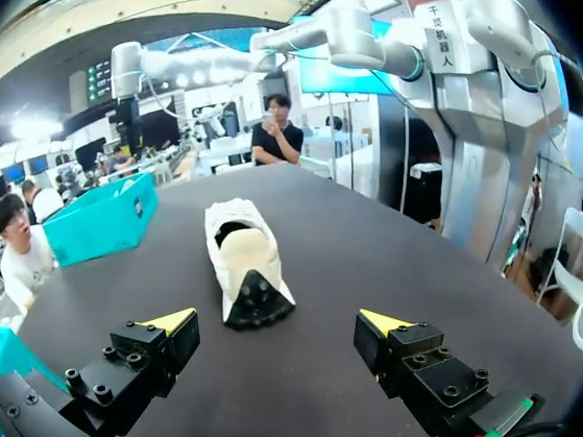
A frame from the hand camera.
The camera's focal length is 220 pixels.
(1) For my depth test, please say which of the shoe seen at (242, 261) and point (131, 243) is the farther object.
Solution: point (131, 243)
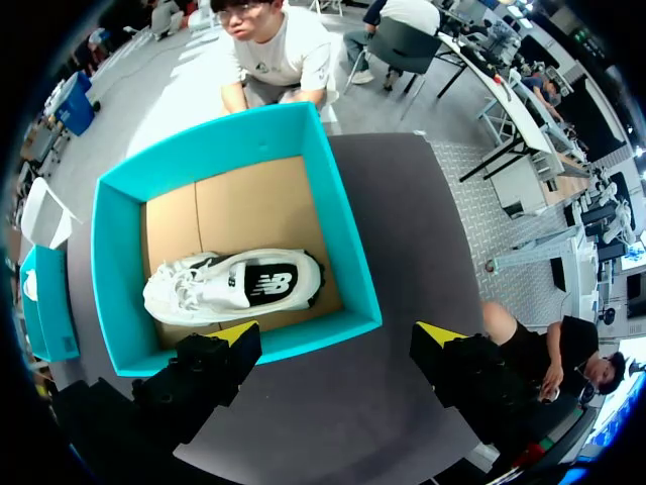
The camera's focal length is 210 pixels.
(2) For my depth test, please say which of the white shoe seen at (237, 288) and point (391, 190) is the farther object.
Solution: point (391, 190)
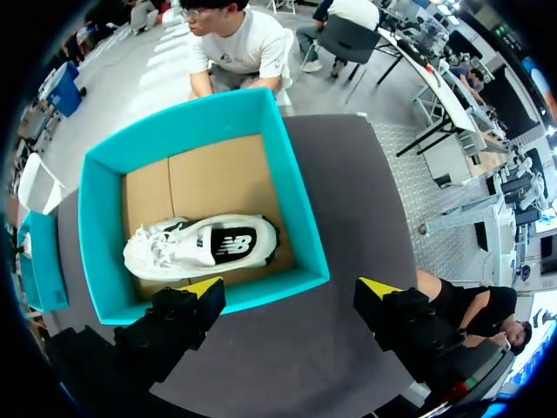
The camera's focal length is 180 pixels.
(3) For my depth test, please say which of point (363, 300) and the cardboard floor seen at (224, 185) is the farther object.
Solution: the cardboard floor seen at (224, 185)
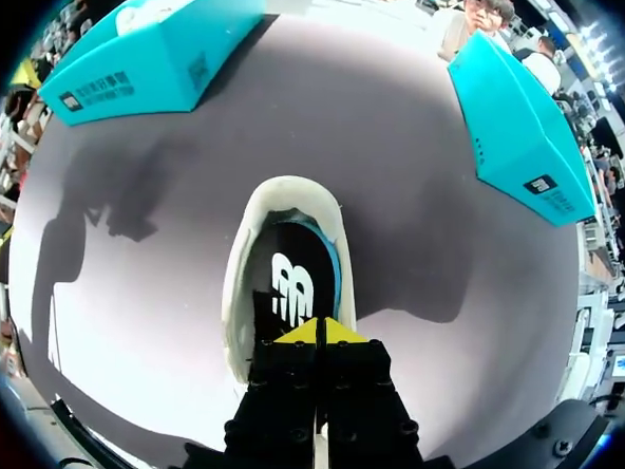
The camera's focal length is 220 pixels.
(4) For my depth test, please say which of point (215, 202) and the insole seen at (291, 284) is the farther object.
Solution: point (215, 202)
